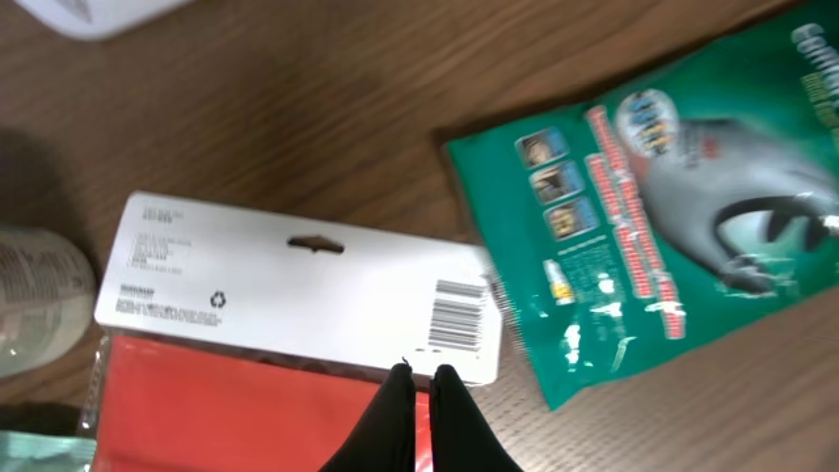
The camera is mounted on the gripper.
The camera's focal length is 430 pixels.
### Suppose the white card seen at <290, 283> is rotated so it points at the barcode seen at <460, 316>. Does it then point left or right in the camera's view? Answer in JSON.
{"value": "right"}

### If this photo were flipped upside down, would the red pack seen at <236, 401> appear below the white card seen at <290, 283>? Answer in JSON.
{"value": "no"}

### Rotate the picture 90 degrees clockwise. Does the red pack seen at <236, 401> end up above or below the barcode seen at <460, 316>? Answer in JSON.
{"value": "above"}

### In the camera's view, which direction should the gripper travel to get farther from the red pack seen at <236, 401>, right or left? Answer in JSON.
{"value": "right"}

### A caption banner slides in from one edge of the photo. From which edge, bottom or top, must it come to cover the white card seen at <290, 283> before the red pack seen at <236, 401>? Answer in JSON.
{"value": "top"}

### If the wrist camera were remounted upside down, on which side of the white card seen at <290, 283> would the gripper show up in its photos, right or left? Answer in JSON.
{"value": "left"}

